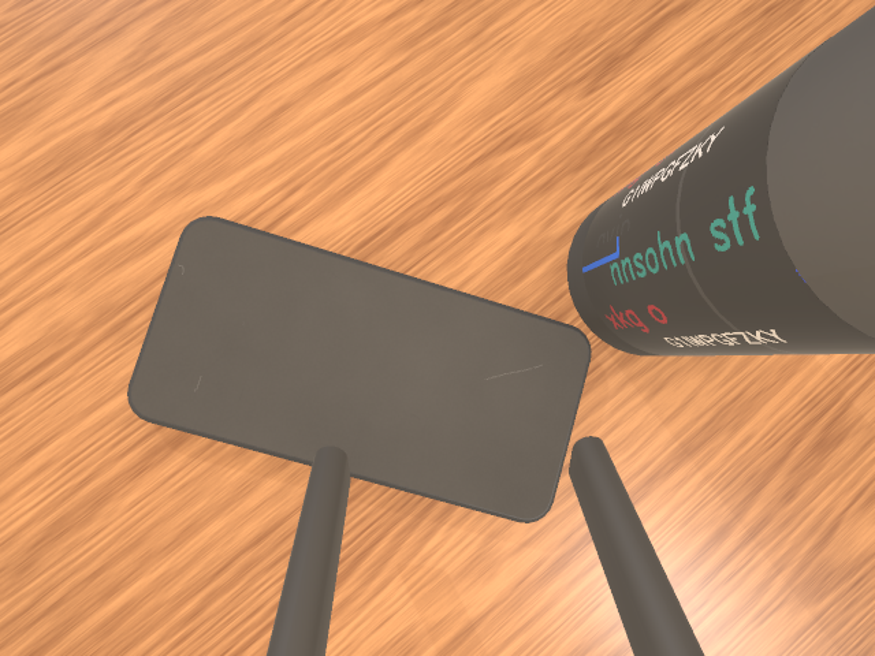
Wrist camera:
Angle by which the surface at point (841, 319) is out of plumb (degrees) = 1
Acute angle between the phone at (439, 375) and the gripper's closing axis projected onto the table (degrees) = 18
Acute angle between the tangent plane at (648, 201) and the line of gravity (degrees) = 0
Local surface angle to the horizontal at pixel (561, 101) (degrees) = 0
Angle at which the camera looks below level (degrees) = 83
